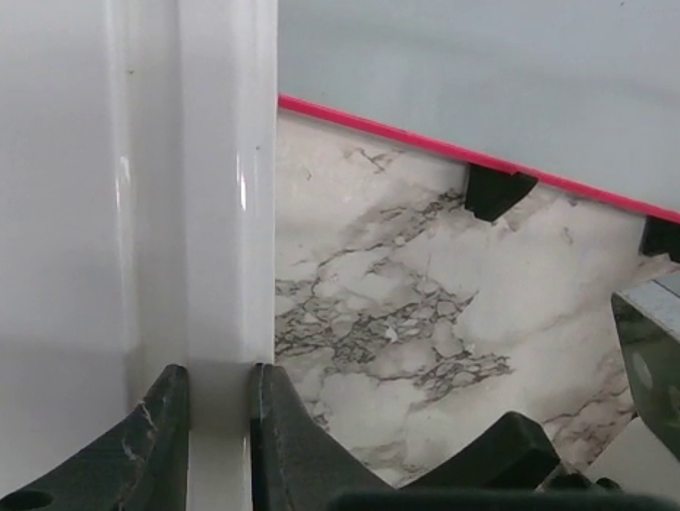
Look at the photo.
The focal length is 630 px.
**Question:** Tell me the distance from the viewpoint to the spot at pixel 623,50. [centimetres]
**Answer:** around 27.2cm

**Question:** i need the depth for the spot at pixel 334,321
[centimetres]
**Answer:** around 30.4cm

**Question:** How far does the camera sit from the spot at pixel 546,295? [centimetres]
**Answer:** around 37.9cm

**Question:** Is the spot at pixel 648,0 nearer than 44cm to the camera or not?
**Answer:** yes

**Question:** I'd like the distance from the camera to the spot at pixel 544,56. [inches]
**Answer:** around 10.4in

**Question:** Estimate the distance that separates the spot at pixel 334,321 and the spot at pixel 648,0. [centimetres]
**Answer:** around 17.7cm

